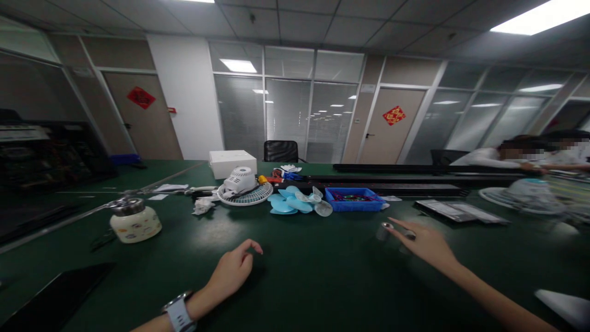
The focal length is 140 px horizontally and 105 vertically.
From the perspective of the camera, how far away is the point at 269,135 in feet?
11.958

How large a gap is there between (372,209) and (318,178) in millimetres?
308

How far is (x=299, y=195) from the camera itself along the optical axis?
514mm

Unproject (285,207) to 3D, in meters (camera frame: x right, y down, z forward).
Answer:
(-0.037, 0.180, 0.496)

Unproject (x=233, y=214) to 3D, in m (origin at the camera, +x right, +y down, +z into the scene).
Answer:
(-0.219, 0.214, 0.505)

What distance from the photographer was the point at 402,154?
11.805ft

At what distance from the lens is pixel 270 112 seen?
3.090 meters

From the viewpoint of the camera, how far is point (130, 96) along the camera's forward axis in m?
2.849

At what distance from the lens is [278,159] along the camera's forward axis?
1.812m

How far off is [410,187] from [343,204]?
0.445 meters

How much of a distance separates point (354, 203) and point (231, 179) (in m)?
0.461

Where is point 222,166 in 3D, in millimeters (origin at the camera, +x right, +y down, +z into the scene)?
(-392, -10, 766)

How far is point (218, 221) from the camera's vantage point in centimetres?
45.6

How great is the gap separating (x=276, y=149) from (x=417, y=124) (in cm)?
338.1

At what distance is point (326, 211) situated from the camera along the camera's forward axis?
516 millimetres

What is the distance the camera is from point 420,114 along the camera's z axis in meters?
3.008

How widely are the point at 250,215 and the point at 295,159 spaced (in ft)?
4.920

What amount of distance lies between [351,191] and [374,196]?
0.301 ft
